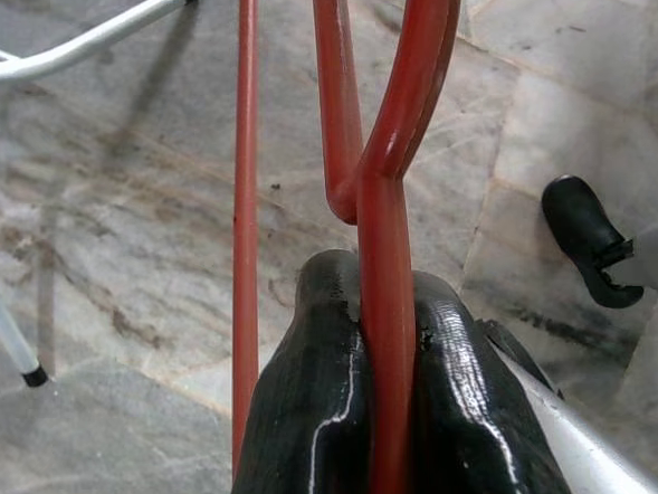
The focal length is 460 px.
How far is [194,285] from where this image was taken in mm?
653

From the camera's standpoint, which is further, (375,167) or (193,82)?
(193,82)

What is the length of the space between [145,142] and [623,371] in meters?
0.753

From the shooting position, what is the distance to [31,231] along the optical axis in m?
0.666

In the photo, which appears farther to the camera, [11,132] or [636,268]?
[11,132]

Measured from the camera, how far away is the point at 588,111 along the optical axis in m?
0.602

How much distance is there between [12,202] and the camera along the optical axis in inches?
26.22

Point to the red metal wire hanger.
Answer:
[384,153]

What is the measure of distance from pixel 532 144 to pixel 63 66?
596 mm

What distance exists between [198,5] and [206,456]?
2.111ft

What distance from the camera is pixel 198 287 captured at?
653mm

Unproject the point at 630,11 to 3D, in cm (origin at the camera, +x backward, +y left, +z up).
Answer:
(-59.4, -40.7, 31.8)

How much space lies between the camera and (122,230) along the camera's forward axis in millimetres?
657

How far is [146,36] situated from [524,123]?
53.6 cm

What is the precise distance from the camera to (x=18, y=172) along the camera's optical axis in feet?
2.174

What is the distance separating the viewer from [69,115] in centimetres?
65.1

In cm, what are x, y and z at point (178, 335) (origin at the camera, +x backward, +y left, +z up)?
(-65.8, 21.9, -13.0)

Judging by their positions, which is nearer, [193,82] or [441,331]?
[441,331]
